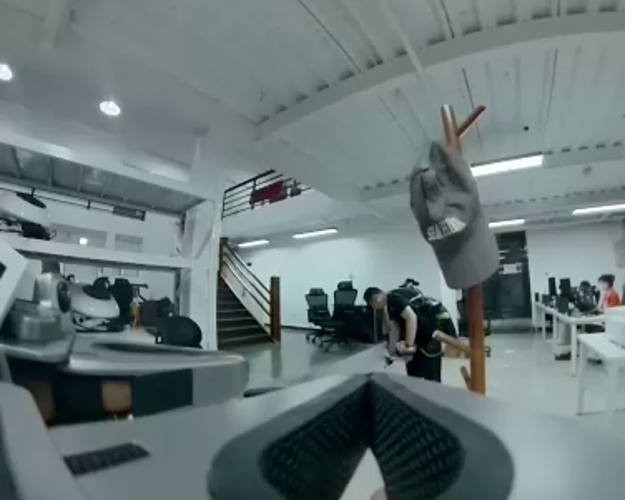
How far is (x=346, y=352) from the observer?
3.70 meters

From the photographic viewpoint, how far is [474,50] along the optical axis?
3.529 ft

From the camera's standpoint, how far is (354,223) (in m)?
4.60

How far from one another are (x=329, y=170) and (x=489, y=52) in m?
2.35

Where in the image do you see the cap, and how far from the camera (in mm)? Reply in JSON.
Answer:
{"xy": [456, 218], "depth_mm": 365}

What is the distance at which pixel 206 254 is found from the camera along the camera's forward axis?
1.62 metres

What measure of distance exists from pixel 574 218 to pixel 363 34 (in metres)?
4.91

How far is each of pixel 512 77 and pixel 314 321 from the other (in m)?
4.55

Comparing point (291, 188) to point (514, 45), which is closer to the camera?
point (514, 45)

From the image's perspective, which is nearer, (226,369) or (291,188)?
(226,369)

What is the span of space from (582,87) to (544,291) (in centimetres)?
380.1

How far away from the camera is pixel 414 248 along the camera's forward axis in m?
3.99

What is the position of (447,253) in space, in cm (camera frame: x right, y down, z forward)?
(22.8, 0.6, 38.3)

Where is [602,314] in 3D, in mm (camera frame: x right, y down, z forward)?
(3295, 803, 1659)

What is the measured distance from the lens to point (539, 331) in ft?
11.34

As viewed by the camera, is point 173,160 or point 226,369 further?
point 173,160

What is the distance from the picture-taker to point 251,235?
5.76 m

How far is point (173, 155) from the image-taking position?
9.092 ft
